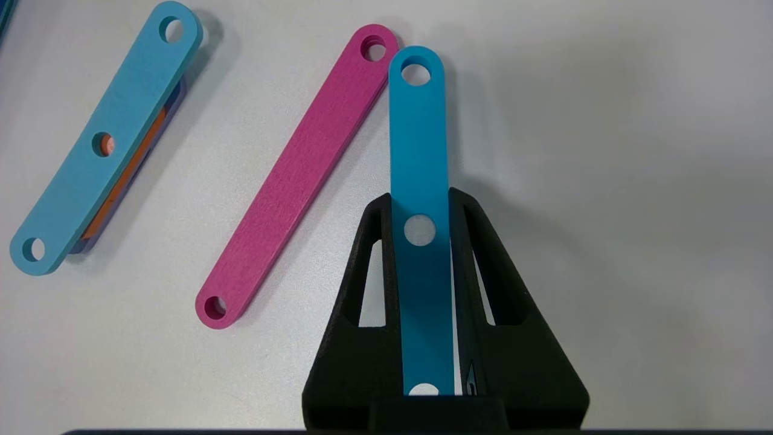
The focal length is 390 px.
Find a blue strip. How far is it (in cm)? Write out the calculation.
Pixel: (417, 151)
Endpoints: (413, 46), (429, 383)
Size in pixels = √((429 - 413)² + (383 - 46)²) = 337 px
Physical size ≈ 10.7 cm
Distance from the camera = focal length · physical size / size in pixels = 390 · 10.7 / 337 = 12.4 cm
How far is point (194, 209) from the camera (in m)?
0.155
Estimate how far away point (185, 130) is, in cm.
15.4
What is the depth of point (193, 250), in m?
0.156
